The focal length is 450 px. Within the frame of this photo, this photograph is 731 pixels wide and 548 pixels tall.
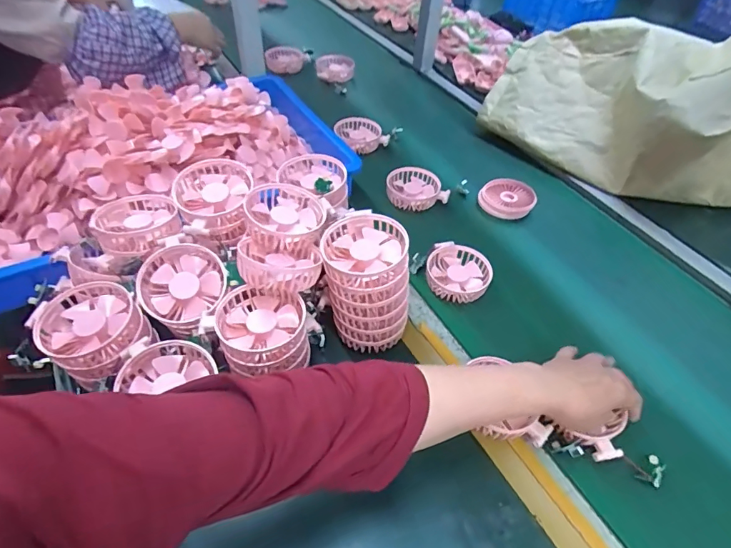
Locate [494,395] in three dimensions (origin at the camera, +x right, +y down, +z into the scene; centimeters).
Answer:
(11.3, 10.6, 38.9)

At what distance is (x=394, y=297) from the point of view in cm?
48.0

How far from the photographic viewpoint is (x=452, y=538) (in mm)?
410

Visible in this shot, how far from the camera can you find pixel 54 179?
25.91 inches

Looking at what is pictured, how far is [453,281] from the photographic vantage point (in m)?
0.63

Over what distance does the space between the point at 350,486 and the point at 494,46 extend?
1174 mm

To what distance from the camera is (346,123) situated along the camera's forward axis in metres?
0.90

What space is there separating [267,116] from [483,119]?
43.6 cm

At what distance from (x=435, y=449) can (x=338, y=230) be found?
26.2 cm

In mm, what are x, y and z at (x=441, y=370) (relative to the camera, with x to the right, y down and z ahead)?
(67, 85, 393)

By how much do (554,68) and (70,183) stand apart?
888 mm

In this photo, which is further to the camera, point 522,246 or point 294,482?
point 522,246

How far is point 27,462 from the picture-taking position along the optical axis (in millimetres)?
189

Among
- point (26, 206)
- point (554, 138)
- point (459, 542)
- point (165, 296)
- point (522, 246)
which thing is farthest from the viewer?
point (554, 138)

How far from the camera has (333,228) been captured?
490 mm

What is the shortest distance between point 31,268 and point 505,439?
593mm

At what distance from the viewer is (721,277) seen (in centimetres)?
66.5

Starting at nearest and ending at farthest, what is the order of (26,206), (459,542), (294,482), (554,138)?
(294,482) < (459,542) < (26,206) < (554,138)

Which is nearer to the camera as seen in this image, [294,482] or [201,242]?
[294,482]

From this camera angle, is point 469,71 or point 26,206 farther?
point 469,71

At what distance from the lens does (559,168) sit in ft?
2.77

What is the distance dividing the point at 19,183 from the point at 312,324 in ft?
1.58

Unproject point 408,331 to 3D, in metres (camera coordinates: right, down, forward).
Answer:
(0.053, 0.072, 0.557)
